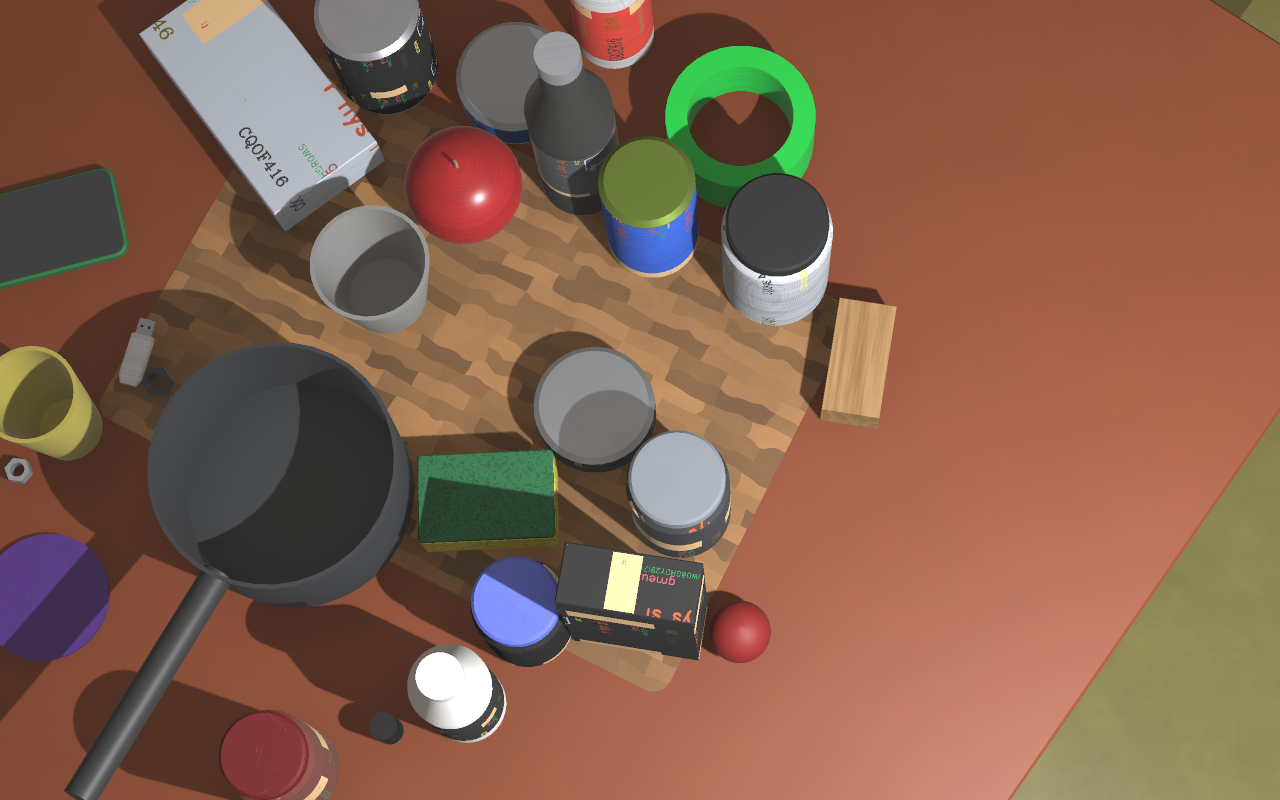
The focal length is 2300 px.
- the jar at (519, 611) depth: 4.9ft
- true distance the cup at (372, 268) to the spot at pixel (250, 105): 0.5ft
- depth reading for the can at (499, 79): 5.5ft
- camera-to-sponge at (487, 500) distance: 5.2ft
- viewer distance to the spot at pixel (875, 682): 5.2ft
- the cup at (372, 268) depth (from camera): 5.5ft
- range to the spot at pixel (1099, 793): 7.4ft
